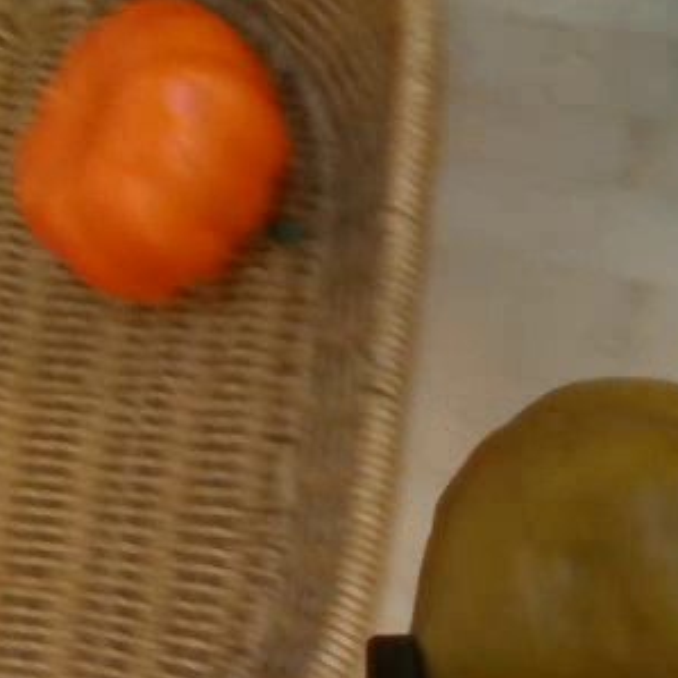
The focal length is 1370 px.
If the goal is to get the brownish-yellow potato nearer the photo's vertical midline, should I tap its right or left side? Right
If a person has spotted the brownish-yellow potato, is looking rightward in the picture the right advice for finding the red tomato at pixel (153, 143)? No
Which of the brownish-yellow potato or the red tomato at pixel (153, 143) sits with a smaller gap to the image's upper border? The red tomato
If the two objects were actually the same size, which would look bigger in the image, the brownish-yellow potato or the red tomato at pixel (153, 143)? The brownish-yellow potato
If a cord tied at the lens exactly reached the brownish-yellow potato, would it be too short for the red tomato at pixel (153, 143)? Yes
